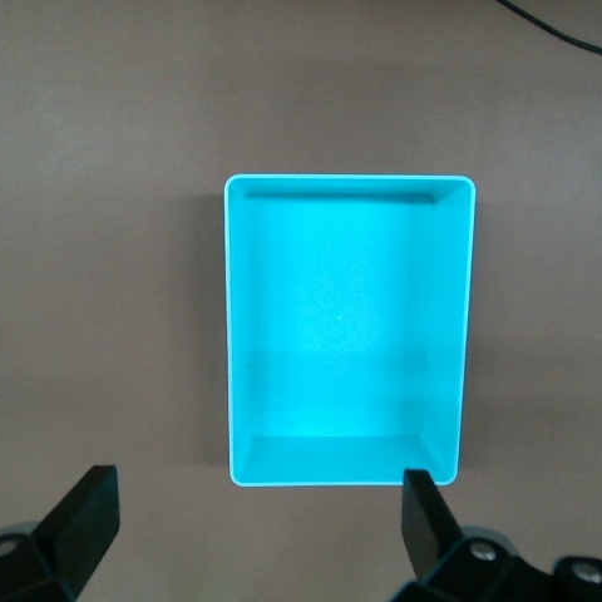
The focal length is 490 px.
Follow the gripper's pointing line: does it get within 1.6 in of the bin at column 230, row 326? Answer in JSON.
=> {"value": false}
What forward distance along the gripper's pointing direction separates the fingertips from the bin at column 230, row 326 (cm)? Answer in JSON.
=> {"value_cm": 31.3}
